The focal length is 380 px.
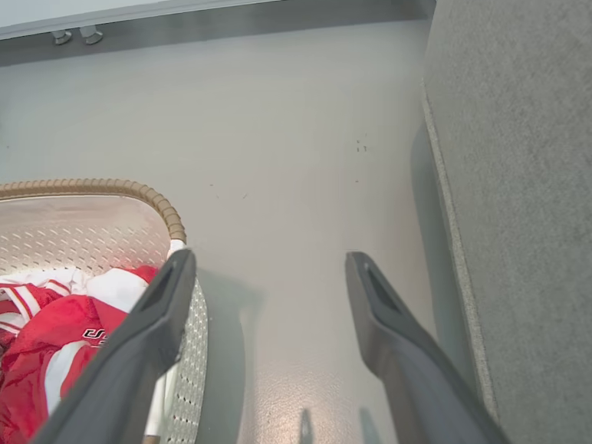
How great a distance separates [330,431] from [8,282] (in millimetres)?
342

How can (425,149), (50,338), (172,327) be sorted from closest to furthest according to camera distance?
(172,327) < (50,338) < (425,149)

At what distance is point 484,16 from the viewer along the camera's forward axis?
0.736 feet

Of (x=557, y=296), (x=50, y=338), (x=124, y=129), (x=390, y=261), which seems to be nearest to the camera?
(x=557, y=296)

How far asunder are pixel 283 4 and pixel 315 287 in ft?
1.704

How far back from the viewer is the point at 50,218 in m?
0.308

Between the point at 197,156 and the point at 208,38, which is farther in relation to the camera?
the point at 208,38

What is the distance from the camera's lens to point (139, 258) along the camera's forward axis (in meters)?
0.350

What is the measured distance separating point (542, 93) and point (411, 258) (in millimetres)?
243

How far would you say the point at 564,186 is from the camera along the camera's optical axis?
0.154 m

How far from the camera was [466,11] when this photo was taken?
0.815 feet

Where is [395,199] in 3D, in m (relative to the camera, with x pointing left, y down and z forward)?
(-0.109, -0.024, 0.431)

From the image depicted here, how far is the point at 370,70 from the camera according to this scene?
21.52 inches

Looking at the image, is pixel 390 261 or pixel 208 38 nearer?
pixel 390 261

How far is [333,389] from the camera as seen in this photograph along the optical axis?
1.095ft

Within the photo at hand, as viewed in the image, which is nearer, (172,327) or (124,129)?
(172,327)

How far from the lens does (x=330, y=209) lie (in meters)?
0.432

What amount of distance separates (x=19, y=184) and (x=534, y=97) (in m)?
0.348

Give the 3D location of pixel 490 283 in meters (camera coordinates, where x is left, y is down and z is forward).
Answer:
(-0.105, 0.034, 0.215)

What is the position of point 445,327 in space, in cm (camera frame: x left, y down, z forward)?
(-13.4, 9.5, 35.3)

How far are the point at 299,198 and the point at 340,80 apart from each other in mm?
207

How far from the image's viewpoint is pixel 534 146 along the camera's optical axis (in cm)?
17.4

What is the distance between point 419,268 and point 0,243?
40.4cm
